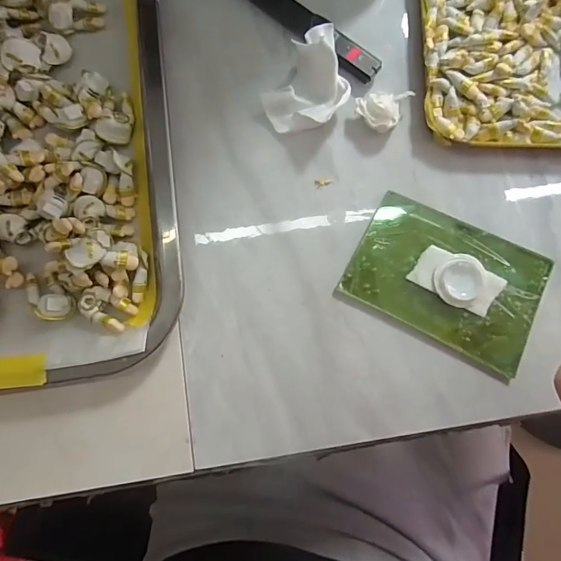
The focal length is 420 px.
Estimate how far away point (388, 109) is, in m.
0.24
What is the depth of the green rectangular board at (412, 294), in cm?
23.2
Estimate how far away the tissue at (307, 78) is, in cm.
24.0
